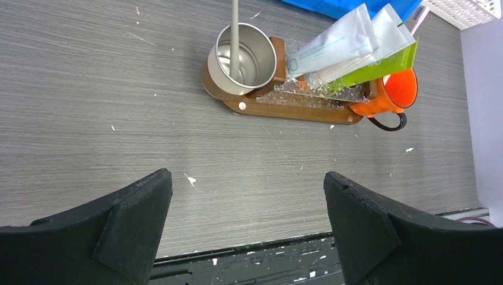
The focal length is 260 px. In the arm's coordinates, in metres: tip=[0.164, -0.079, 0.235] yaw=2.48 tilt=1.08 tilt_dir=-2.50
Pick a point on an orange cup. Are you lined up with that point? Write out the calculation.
Orange cup: pixel (397, 94)
Where the gripper would land if it went straight down: (176, 178)
Gap right in the picture: about 0.324 m
Gap up in the picture: about 0.134 m
Picture right, in the arm's axes = (cos(yaw), sin(yaw)) = (cos(2.48), sin(2.48)) = (-0.789, 0.614)
Picture up, in the arm's axes = (-sin(yaw), cos(yaw)) = (-0.614, -0.789)
Move = gap right * picture right + gap up * picture up = 0.324 * (-0.789, 0.614) + 0.134 * (-0.614, -0.789) = (-0.338, 0.093) m
Goal = tip + move = (0.164, -0.079) + (-0.338, 0.093) = (-0.174, 0.014) m
Length of the move = sqrt((-0.338)^2 + 0.093^2) = 0.351 m
Lined up (within 0.02 m)? 0.351 >= 0.02, so no
